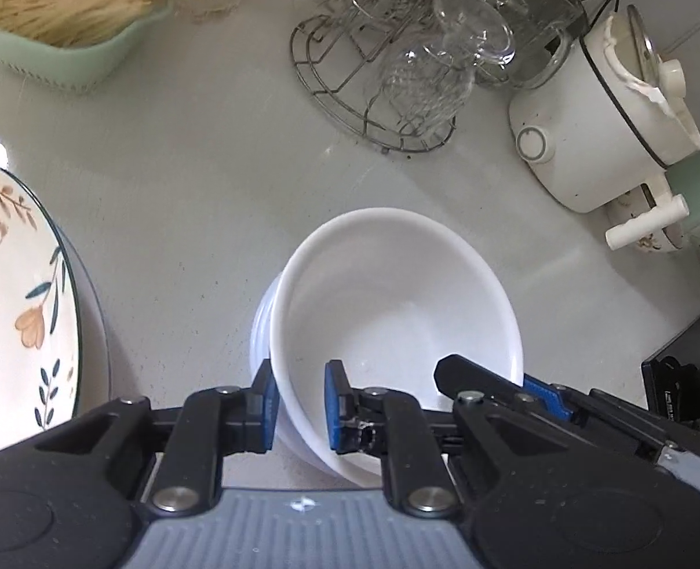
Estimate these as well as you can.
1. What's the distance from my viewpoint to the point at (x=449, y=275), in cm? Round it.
roughly 20 cm
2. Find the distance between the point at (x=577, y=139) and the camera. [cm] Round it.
roughly 37 cm
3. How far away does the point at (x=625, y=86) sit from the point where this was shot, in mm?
roughly 302 mm
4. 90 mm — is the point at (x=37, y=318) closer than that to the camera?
nope
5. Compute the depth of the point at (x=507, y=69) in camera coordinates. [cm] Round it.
roughly 41 cm
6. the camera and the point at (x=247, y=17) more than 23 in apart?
nope
